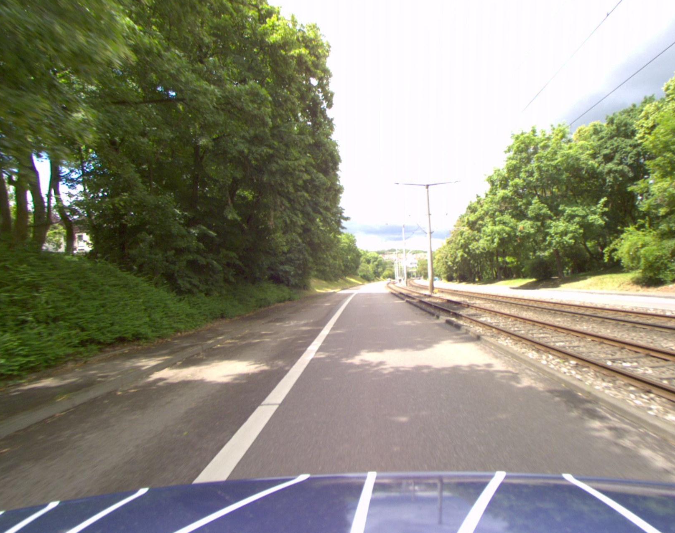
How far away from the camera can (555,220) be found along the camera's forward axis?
31.2m

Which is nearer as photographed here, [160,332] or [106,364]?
[106,364]

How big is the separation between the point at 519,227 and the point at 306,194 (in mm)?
20902

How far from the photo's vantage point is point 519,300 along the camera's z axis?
67.7ft

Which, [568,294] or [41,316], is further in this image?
[568,294]

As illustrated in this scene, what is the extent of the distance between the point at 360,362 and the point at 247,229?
14807mm

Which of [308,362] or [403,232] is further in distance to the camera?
[403,232]

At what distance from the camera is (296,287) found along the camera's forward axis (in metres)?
36.2

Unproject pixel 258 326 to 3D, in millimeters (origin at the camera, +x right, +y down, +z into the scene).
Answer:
(-2787, 2207, 14160)

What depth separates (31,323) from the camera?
7463 millimetres

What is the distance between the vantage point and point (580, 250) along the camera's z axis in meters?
48.7

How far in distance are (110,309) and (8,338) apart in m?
2.60

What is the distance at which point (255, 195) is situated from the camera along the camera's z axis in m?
20.8

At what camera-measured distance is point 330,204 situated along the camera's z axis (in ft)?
68.5

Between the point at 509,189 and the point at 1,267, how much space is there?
114 feet

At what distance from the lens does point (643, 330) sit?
906 cm

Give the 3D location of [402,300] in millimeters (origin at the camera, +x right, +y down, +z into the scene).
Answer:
(4428, 2302, 24930)

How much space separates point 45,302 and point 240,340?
4830 millimetres

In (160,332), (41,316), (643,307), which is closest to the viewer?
(41,316)

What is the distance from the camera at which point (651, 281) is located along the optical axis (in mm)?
21097

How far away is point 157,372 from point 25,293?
2.97m

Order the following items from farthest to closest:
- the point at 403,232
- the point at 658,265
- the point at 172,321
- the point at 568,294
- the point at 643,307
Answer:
the point at 403,232 → the point at 568,294 → the point at 658,265 → the point at 643,307 → the point at 172,321

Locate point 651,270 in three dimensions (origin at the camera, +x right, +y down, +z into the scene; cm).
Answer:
(1836, 22, 2053)
